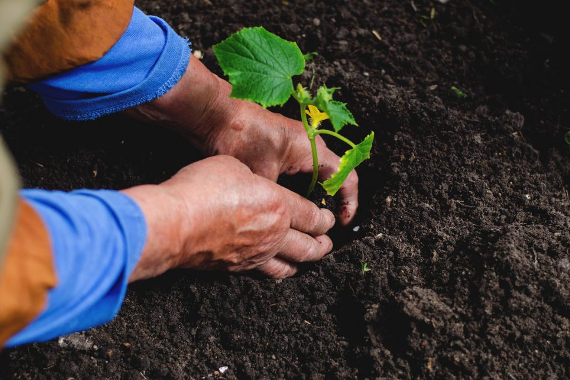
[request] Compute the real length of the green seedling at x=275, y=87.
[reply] Maybe 5.6 in.
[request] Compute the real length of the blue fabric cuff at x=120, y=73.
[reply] Maybe 5.2 in.
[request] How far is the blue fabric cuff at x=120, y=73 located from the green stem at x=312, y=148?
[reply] They're about 6.9 in apart.
